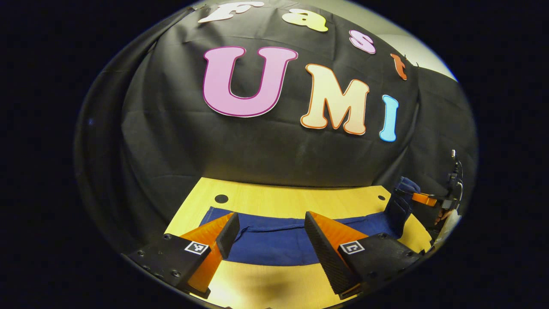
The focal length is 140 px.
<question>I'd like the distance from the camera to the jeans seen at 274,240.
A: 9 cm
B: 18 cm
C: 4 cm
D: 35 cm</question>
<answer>D</answer>
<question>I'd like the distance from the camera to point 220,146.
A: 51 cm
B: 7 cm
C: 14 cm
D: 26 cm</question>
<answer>A</answer>
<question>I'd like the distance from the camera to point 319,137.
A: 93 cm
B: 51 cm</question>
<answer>B</answer>
